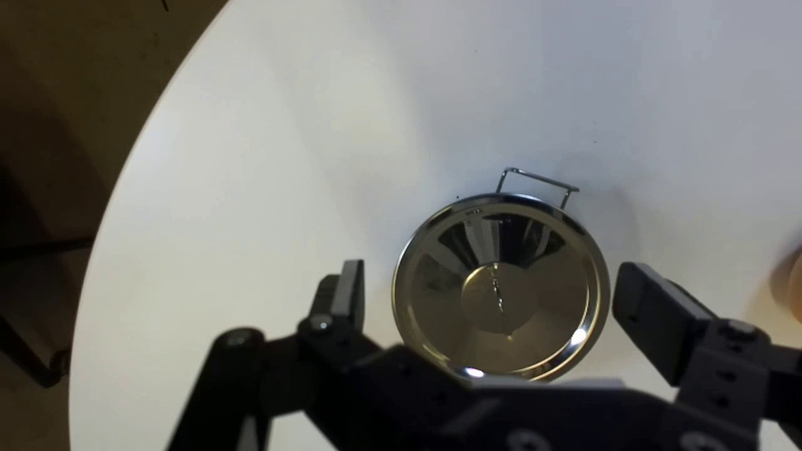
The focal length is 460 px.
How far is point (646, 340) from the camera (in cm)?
14.2
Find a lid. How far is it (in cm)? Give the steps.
Pixel: (502, 280)
Edge pixels: (491, 372), (512, 194)
Size in pixels = √((512 - 491)² + (372 - 194)²) = 179 px
Real size ≈ 8.8 cm
Depth = focal length · real size / size in pixels = 460 · 8.8 / 179 = 22.6 cm
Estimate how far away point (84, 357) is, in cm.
29.5
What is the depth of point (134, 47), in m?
1.02
